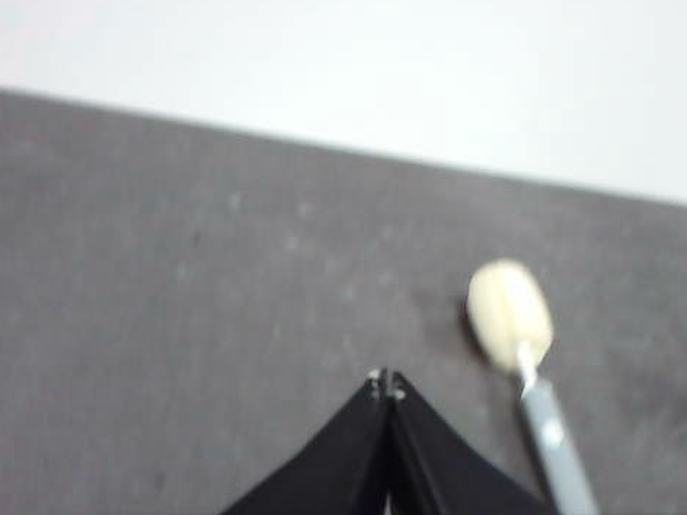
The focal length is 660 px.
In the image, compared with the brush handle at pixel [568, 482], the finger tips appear higher.
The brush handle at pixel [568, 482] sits 10.3 inches from the gripper's fingertips.
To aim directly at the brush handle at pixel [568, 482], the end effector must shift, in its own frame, down.
